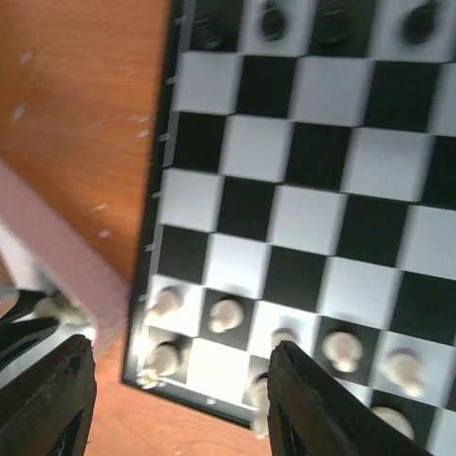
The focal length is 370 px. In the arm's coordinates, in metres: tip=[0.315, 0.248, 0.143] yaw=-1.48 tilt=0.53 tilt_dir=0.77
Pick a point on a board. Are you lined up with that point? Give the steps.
Board: pixel (316, 189)
Spot straight below the gripper: (259, 269)
Offset right in the picture ≈ 0.029 m
Offset up in the picture ≈ 0.043 m
Picture right, in the arm's axes = (cos(yaw), sin(yaw)) = (cos(-1.48), sin(-1.48)) = (0.091, -0.996)
Picture up, in the arm's axes = (-sin(yaw), cos(yaw)) = (0.996, 0.091)
Move = offset right · picture right + offset up · picture up = 0.029 · (0.091, -0.996) + 0.043 · (0.996, 0.091) = (0.045, -0.025) m
New position = tip + move = (0.315, 0.248) + (0.045, -0.025) = (0.360, 0.223) m
Length of the move = √(0.045² + (-0.025)²) = 0.051 m
Lined up (within 0.02 m)? 0.051 ≥ 0.02, so no
